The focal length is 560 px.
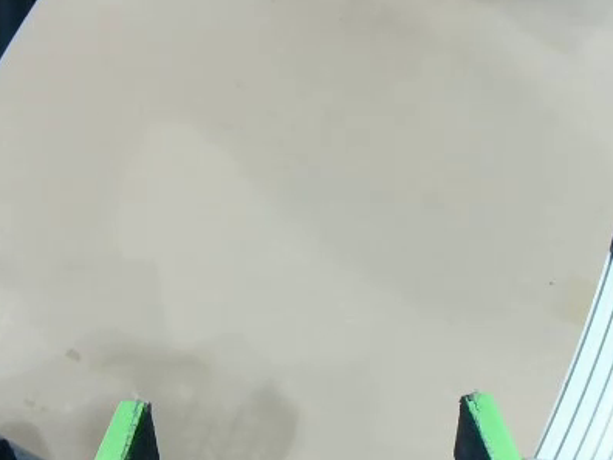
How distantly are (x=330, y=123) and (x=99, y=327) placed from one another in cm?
25.9

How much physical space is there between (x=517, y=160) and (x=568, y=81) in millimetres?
111

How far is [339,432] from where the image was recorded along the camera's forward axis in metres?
0.445

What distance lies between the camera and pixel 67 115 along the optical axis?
0.450 metres

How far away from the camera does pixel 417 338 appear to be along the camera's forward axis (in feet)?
1.514

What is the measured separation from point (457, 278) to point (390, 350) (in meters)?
0.085

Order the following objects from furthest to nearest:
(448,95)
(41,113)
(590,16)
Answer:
(590,16) > (448,95) > (41,113)

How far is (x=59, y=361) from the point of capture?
425mm

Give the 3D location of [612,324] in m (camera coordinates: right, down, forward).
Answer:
(0.391, 0.120, 0.636)

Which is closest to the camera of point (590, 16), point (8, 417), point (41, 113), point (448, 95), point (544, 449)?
point (8, 417)

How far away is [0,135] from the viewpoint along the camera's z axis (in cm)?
44.1

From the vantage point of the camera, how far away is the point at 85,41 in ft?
1.507

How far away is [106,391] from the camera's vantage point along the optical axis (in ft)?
1.401

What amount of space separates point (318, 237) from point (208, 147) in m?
0.118

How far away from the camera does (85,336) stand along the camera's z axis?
1.412 feet

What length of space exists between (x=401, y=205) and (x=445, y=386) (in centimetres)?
16.0

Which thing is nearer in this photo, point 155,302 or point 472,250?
point 155,302

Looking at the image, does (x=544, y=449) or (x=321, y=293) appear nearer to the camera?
(x=321, y=293)

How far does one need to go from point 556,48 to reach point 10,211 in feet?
1.778

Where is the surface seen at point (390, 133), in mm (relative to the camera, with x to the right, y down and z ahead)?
(74, -84, 480)

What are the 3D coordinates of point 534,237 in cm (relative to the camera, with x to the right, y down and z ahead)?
(20.9, 0.7, 48.5)

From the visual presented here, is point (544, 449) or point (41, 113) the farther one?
point (544, 449)

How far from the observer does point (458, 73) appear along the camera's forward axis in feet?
1.626
